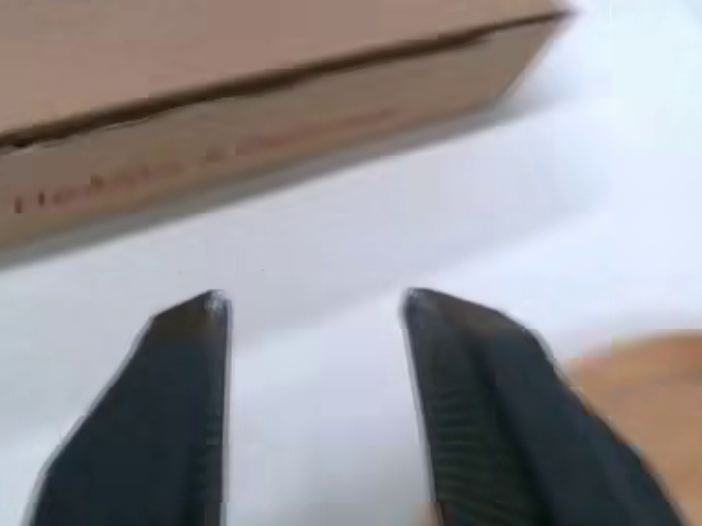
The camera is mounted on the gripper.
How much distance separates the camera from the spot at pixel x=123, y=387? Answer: 7.0 cm.
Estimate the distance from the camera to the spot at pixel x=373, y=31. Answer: That's 16.5 cm.
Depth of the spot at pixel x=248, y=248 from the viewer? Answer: That's 18.5 cm.
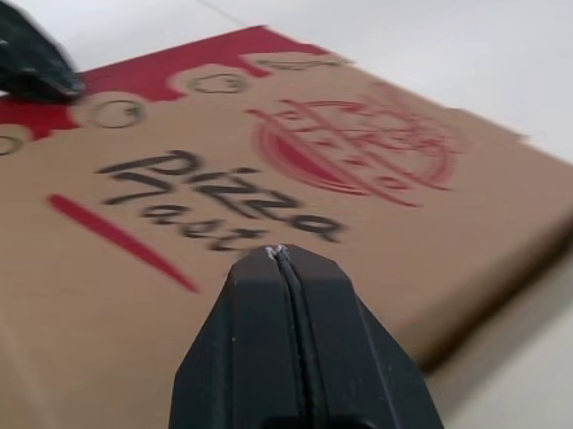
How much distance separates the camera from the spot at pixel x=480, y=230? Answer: 15.2 cm.
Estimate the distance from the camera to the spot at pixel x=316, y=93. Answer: That's 22.1 cm.
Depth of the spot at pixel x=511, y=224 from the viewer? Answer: That's 15.5 cm.
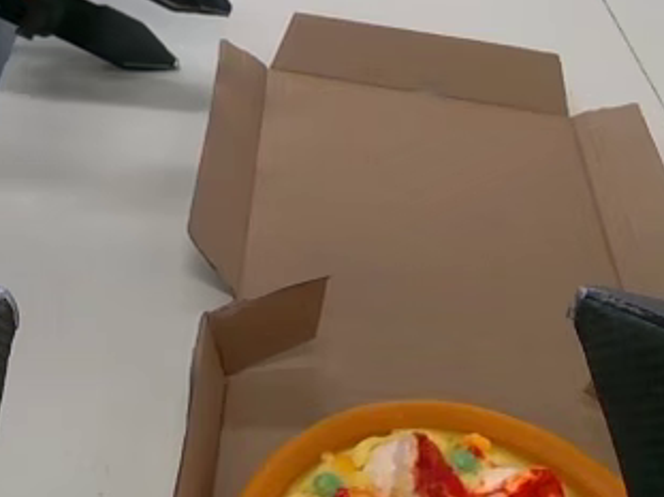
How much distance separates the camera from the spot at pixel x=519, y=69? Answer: 50.0 cm.
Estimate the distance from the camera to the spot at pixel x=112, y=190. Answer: That's 38.2 cm.
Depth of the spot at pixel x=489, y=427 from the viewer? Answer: That's 30.0 cm.
